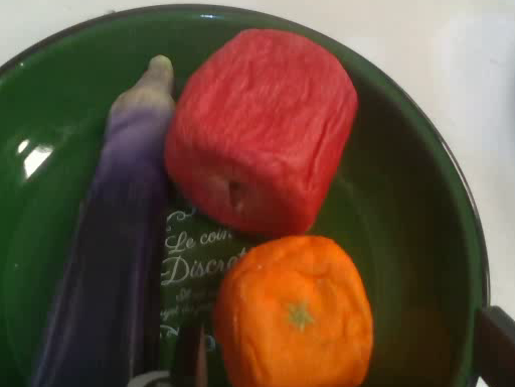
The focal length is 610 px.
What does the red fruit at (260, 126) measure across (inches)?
Roughly 2.4 inches.
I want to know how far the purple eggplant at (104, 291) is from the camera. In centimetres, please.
The purple eggplant at (104, 291) sits about 20.9 centimetres away.
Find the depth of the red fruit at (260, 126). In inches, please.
8.2 inches.
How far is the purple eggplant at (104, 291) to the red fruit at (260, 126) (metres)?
Somewhere around 0.078 metres.
